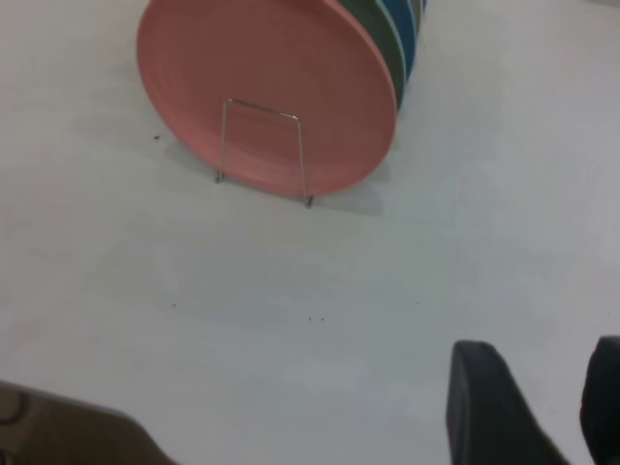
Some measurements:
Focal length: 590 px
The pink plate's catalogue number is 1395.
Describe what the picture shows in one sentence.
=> Several coloured plates, with a pink one in front, stand in a wire rack on a pale surface, with dark gripper fingers at the lower right.
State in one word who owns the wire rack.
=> Unknown
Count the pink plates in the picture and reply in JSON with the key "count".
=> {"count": 1}
Distance from camera to the spot at column 158, row 327: does it exceed 40 inches?
=> no
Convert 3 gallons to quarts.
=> 12 quarts
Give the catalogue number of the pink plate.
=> It's 1395.
